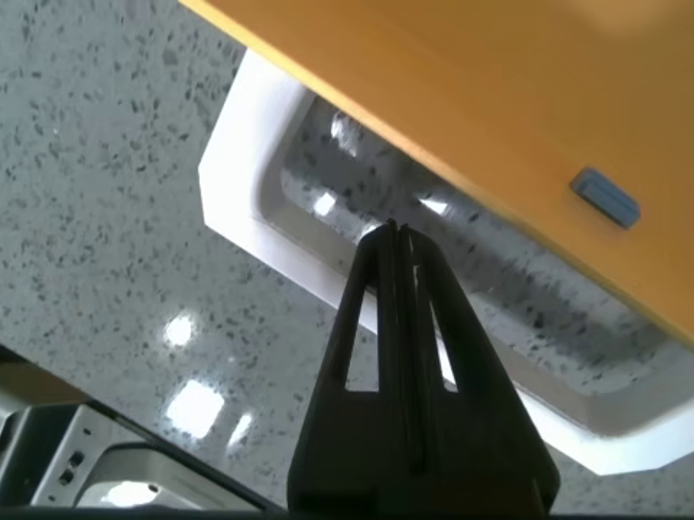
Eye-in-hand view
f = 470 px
(1) Distance of the point at (49, 257) from the lens?
Options: 18.9 centimetres | 12.6 centimetres
Solution: 18.9 centimetres
(2) Camera distance of the point at (683, 22)?
Options: 11.2 centimetres | 17.9 centimetres | 7.0 centimetres | 28.7 centimetres
Solution: 11.2 centimetres
(3) Tell me how far into the scene the point at (346, 223) sits, measured from the camera.
Options: 29.3 centimetres | 7.9 centimetres | 15.3 centimetres
Solution: 15.3 centimetres
(4) Check which of the point at (398, 184) and the point at (12, 188) is farther from the camera.
Options: the point at (398, 184) | the point at (12, 188)
Solution: the point at (12, 188)
(5) how far away is the point at (19, 107) from the camera in this shot
Options: 28.2 centimetres | 15.8 centimetres
Solution: 15.8 centimetres
(6) Depth estimate for the point at (174, 228), please.
Options: 34.9 centimetres | 8.2 centimetres | 16.9 centimetres
Solution: 16.9 centimetres
(7) Tell me the distance between the point at (12, 188) and the point at (49, 257).
Options: 14.1 centimetres | 2.9 centimetres | 1.3 centimetres | 6.4 centimetres
Solution: 2.9 centimetres
